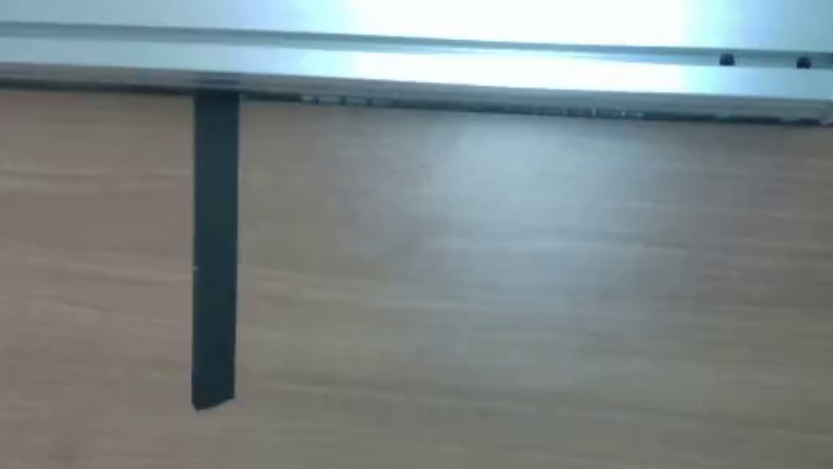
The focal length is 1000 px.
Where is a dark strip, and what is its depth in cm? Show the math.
Location: (215, 278)
Edge pixels: (193, 251), (236, 252)
Size in pixels = √((236 − 193)² + (252 − 251)²) = 43 px
Actual size ≈ 2.3 cm
Distance = focal length × actual size ÷ size in pixels = 1000 × 2.3 ÷ 43 = 53.5 cm
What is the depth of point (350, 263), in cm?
50.2
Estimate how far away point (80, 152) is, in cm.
52.0
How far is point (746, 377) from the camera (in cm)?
47.5
